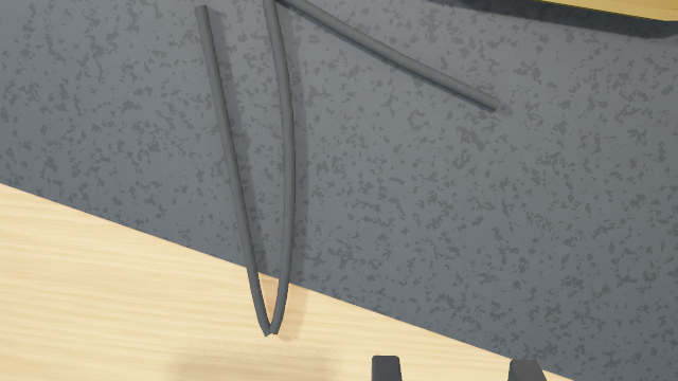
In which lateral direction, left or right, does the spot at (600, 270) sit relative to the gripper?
right
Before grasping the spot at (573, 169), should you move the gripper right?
yes
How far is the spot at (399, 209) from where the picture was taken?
11.8 inches
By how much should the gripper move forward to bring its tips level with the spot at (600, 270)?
6.7 inches
